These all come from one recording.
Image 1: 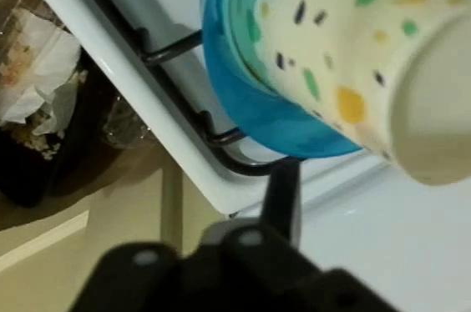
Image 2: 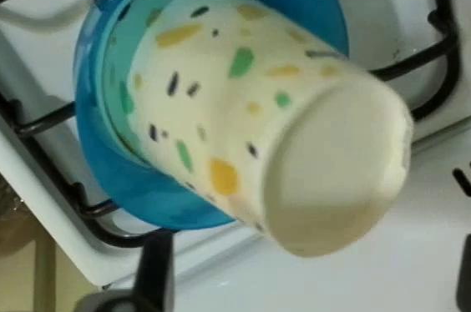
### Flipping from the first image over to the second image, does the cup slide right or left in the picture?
left

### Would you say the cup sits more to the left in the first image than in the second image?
no

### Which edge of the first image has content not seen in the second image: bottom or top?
bottom

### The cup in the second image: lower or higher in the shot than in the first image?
lower

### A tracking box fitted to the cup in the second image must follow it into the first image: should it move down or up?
up

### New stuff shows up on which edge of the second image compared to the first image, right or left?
right

